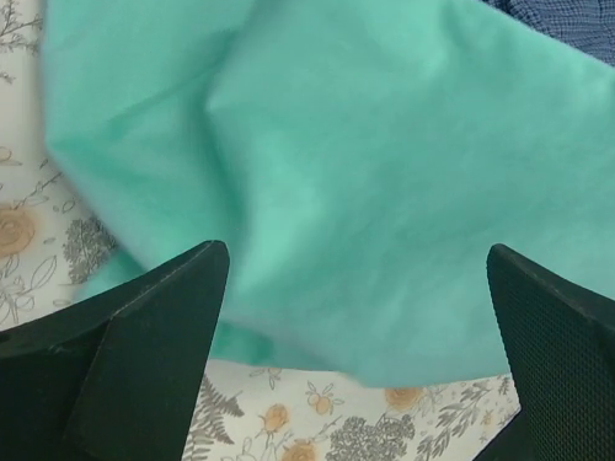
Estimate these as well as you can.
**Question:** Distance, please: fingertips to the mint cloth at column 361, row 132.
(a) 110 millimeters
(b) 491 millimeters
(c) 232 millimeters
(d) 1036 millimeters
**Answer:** a

